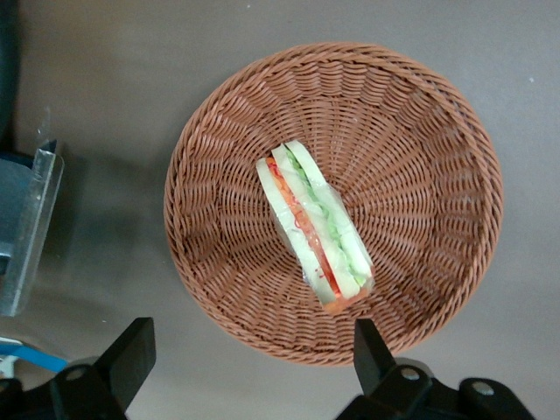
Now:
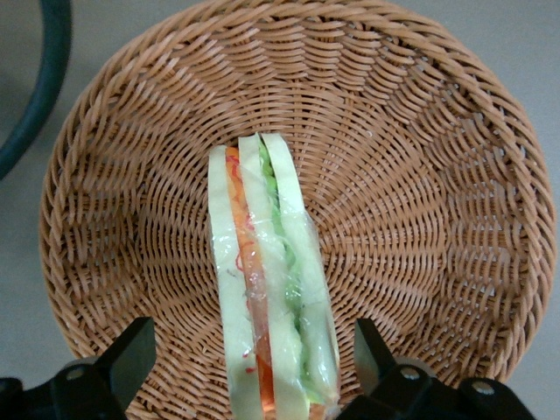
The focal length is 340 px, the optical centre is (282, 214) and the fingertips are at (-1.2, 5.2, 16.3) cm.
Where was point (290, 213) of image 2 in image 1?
[318, 187]
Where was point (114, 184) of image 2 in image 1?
[201, 204]
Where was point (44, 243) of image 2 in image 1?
[173, 251]
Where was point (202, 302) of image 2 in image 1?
[277, 265]
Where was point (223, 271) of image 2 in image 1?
[290, 231]
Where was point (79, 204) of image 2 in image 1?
[186, 222]
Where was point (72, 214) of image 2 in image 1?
[184, 229]
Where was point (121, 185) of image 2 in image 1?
[205, 203]
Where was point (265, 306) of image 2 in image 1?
[319, 241]
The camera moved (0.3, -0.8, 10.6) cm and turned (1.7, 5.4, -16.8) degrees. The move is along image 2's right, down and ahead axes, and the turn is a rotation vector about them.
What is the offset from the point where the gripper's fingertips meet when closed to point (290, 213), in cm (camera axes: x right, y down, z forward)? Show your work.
In image 1: (318, 187)
Lens distortion: small
Corrected for the turn = (318, 187) rotated by (-1.7, -5.4, 16.8) degrees = (291, 204)
Parallax in y = 204 − 213 = -9 px, too small to triangulate
Estimated depth ≈ 17.2 cm
Right of the camera = (x − centre x) × depth ÷ focal length = (290 − 282) × 17.2 ÷ 340 = 0.4 cm
Down from the camera = (y − centre y) × depth ÷ focal length = (213 − 214) × 17.2 ÷ 340 = -0.1 cm
From the fingertips = (right, down, depth) − fingertips = (0.4, -0.1, 17.2) − (-1.2, 5.2, 16.3) = (1.6, -5.3, 0.9) cm
Between the fingers? no
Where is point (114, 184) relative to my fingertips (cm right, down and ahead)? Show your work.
In image 1: (201, 204)
Lens distortion: small
Corrected for the turn = (201, 204) rotated by (-1.7, -5.4, 16.8) degrees = (172, 186)
Parallax in x = 172 − 114 = 58 px
Pixels from centre = 172 − 282 = -110 px
Depth = (focal length × move right − pixels from centre × move ahead) ÷ parallax = (340 × 0.3 − (-110) × 10.6) ÷ 58 = (102 − (-1166)) ÷ 58 = 1268 ÷ 58 = 21.9 cm
Right of the camera = (x − centre x) × depth ÷ focal length = (114 − 282) × 21.9 ÷ 340 = -10.8 cm
Down from the camera = (y − centre y) × depth ÷ focal length = (184 − 214) × 21.9 ÷ 340 = -1.9 cm
From the fingertips = (right, down, depth) − fingertips = (-10.8, -1.9, 21.9) − (-1.2, 5.2, 16.3) = (-9.6, -7.1, 5.6) cm
Between the fingers? no
